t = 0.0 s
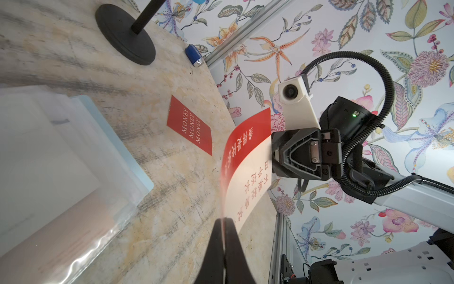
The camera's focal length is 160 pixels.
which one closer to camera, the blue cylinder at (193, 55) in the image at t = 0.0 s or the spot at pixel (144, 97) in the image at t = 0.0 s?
The spot at pixel (144, 97) in the image at t = 0.0 s.

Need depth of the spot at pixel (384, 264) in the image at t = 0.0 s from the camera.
33.7 cm.

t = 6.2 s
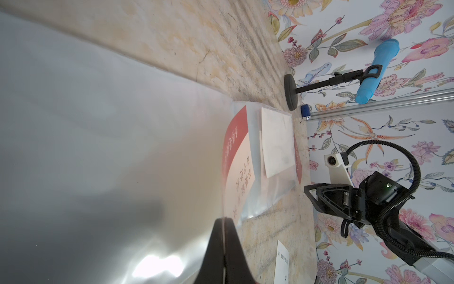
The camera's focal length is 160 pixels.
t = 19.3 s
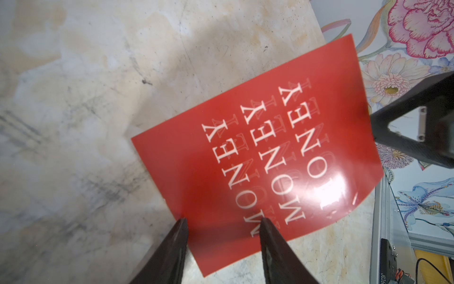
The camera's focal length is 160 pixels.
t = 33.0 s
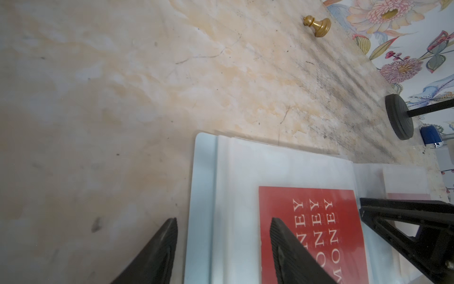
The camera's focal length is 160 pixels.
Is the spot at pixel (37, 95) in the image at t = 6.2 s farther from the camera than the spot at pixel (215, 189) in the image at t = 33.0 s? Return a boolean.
False

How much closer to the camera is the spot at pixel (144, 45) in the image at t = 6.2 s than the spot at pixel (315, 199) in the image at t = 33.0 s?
3.7 cm.

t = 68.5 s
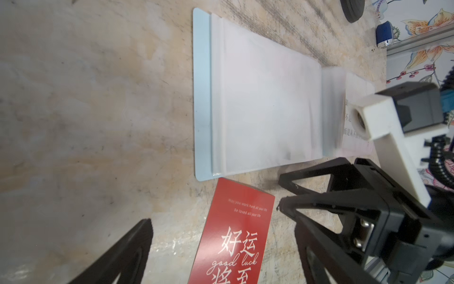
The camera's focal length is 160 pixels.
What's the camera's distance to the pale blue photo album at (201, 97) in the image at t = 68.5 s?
14.4 cm.

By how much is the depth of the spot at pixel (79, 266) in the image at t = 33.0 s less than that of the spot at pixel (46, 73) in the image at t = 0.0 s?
10.5 cm.

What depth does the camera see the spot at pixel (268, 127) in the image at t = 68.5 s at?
19.7 cm.

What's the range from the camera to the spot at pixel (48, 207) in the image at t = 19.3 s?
6.8 cm.

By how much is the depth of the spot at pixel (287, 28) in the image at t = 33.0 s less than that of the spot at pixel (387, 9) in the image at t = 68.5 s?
27.9 cm.

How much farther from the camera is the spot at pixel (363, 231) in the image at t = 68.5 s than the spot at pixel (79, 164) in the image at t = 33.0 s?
4.2 cm.

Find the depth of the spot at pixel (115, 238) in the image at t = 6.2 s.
9.0 cm.

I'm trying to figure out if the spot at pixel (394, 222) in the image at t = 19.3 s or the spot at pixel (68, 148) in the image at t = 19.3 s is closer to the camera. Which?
The spot at pixel (68, 148) in the image at t = 19.3 s.

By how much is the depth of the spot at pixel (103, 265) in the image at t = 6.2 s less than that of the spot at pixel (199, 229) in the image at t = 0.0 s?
18.9 cm.

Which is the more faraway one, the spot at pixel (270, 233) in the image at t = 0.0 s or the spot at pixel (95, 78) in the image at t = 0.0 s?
The spot at pixel (270, 233) in the image at t = 0.0 s.

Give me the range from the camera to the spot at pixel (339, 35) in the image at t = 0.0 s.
56.6 cm.

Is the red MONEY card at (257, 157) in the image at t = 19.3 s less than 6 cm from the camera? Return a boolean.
False

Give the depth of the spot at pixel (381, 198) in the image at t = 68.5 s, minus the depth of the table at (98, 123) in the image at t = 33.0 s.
3.3 cm.

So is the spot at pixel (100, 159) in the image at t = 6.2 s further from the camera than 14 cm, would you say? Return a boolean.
False

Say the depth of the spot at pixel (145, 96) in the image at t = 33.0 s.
10.7 cm.

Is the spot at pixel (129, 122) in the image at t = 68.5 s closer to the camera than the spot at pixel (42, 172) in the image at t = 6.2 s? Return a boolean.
False

